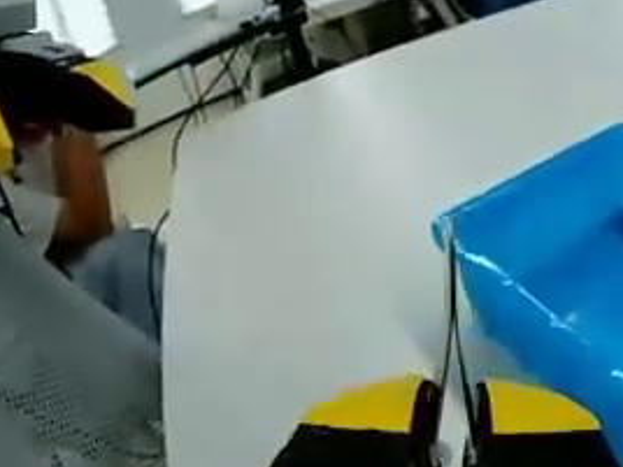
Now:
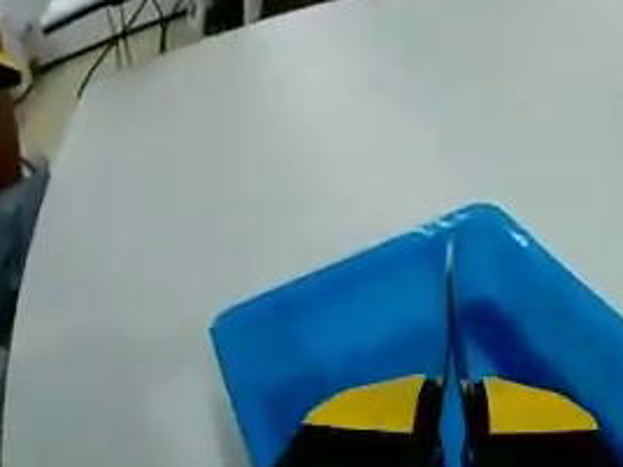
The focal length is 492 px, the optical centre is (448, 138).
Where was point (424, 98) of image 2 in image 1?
[523, 98]
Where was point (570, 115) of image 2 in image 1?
out of view
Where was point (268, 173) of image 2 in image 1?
[402, 166]
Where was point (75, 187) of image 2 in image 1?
[201, 207]
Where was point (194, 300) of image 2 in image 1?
[363, 264]
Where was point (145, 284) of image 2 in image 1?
[306, 262]
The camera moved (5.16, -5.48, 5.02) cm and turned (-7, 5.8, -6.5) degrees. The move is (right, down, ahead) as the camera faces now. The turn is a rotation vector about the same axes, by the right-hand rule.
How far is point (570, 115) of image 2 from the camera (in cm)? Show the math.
Same point in image 1: out of view, so can't triangulate
Depth ≈ 36.0 cm
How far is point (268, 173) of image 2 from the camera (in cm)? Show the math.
Same point in image 1: (402, 166)
Lens distortion: too large to triangulate
Depth ≈ 32.5 cm
